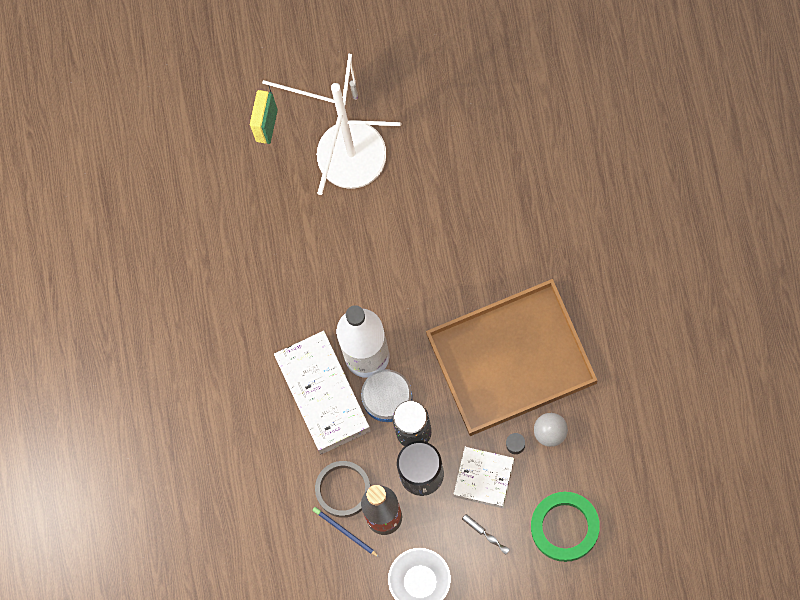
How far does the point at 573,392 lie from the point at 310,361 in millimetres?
445

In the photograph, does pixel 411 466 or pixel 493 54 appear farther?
pixel 493 54

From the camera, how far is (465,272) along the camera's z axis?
4.47 metres

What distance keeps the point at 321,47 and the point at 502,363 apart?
25.52 inches

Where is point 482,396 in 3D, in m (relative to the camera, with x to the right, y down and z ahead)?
(0.139, 0.162, 4.410)

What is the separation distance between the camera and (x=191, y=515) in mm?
4390

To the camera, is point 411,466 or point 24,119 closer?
point 411,466

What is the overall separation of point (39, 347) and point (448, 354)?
0.70 metres

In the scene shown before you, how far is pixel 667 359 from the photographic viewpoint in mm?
4412

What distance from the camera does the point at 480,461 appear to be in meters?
4.36

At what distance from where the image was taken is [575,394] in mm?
4406

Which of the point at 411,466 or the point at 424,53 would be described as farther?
the point at 424,53

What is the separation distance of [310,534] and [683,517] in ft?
2.04

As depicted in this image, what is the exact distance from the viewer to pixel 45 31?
4609 millimetres

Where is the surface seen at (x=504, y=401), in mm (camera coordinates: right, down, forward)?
(176, 171, 4406)

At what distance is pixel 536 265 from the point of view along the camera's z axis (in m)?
4.46

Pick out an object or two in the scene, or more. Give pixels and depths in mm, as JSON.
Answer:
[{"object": "bowl", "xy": [419, 576], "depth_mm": 4342}, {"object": "bottle", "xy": [381, 510], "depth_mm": 4201}]

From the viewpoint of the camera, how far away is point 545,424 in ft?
14.24
